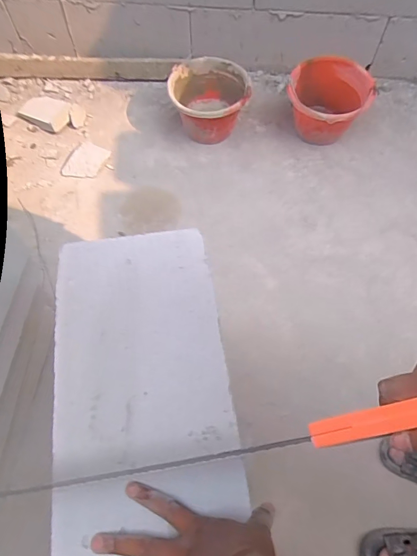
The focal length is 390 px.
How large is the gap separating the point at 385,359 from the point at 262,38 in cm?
105.1

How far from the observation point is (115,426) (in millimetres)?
422

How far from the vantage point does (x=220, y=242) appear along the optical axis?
3.534 ft

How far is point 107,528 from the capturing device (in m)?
0.387

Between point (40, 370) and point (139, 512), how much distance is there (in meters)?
0.543

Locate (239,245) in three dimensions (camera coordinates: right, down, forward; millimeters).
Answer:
(84, -88, 1075)

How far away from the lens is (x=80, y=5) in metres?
1.204

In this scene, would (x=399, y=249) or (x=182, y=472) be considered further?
(x=399, y=249)

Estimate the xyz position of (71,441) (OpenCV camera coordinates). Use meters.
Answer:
(-0.144, 0.171, 0.410)

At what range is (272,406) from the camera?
913 millimetres

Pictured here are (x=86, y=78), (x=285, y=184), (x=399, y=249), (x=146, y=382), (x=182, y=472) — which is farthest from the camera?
(x=86, y=78)

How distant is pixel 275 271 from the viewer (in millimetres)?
1054

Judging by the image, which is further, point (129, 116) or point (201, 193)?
point (129, 116)

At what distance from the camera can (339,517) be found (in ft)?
2.729

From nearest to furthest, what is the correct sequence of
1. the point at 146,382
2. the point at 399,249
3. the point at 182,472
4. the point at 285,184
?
the point at 182,472 → the point at 146,382 → the point at 399,249 → the point at 285,184

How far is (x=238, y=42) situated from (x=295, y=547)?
1.405 metres

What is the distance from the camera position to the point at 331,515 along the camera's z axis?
0.831m

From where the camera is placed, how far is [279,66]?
1.335 metres

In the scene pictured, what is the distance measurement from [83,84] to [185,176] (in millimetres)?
520

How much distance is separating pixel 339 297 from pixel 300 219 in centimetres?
25.6

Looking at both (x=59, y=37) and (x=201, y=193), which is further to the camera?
(x=59, y=37)

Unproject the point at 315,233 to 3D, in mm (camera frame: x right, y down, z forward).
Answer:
(306, -127, 1119)

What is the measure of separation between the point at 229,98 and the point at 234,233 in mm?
468
